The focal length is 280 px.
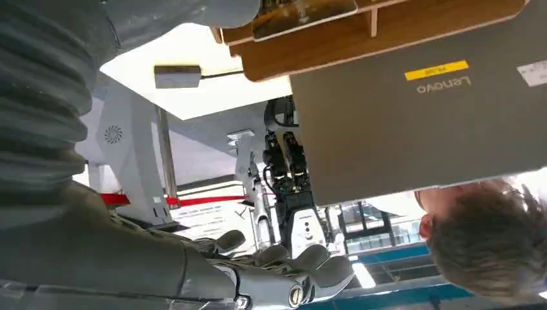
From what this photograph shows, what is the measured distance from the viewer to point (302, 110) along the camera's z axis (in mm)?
365

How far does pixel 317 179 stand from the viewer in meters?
0.32

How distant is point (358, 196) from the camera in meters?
0.30

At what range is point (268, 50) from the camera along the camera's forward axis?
215mm

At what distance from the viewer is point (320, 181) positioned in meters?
0.32

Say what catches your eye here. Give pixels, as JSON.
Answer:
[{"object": "box", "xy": [387, 26]}, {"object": "sensor", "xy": [177, 77]}]
